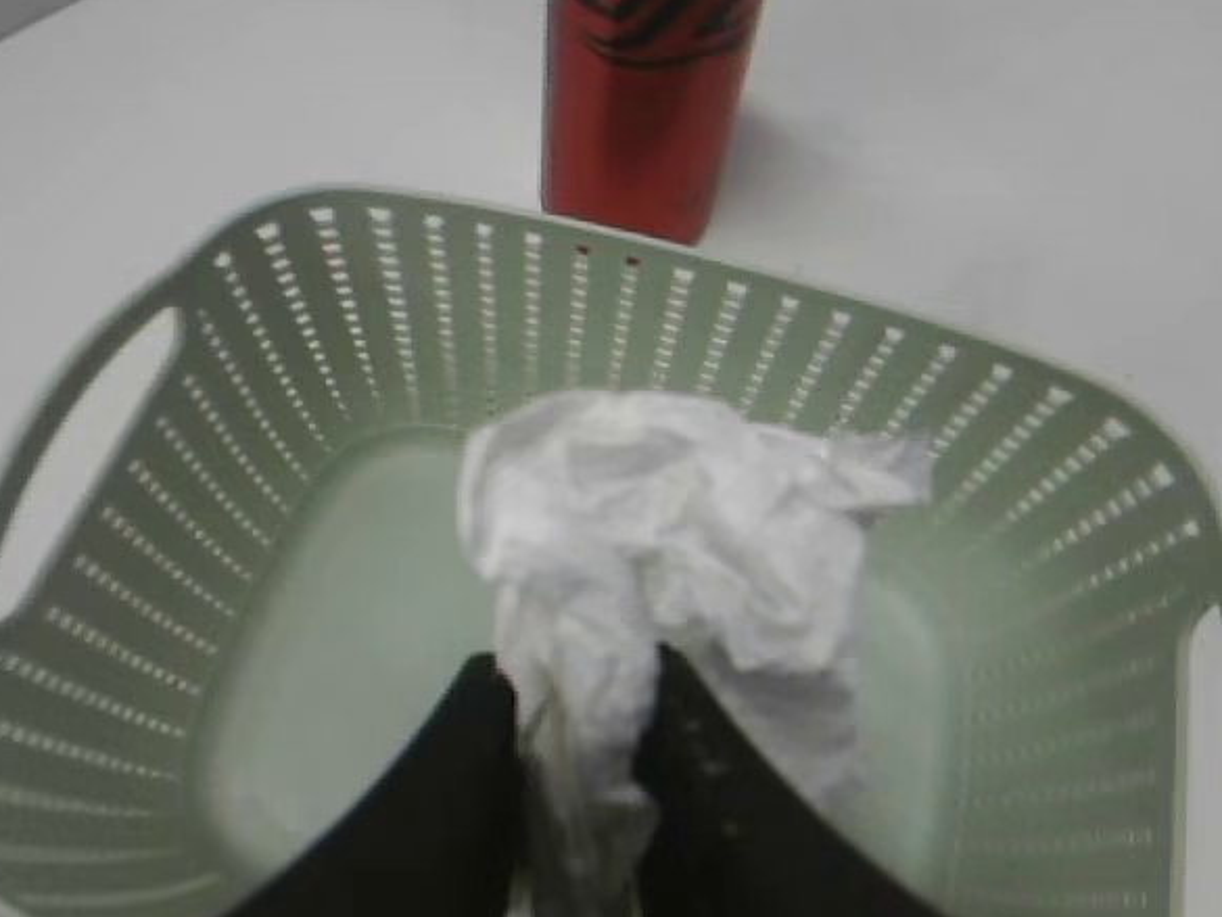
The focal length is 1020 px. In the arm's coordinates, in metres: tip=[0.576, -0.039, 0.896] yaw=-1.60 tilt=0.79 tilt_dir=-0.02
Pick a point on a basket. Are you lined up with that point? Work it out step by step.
Basket: pixel (84, 439)
Spot straight below the gripper: (573, 727)
Error right in the picture ~ -0.133 m
Error up in the picture ~ 0.098 m
Picture right, in the arm's axes = (cos(yaw), sin(yaw)) = (cos(-1.60), sin(-1.60)) = (-0.029, -1.000)
Picture up, in the arm's axes = (-sin(yaw), cos(yaw)) = (1.000, -0.029)
Move = error right * picture right + error up * picture up = -0.133 * (-0.029, -1.000) + 0.098 * (1.000, -0.029) = (0.102, 0.130) m
New position = tip + move = (0.576, -0.039) + (0.102, 0.130) = (0.678, 0.091) m
Length of the move = sqrt(0.102**2 + 0.130**2) = 0.165 m
Lined up (within 0.02 m)? 0.165 >= 0.02, so no
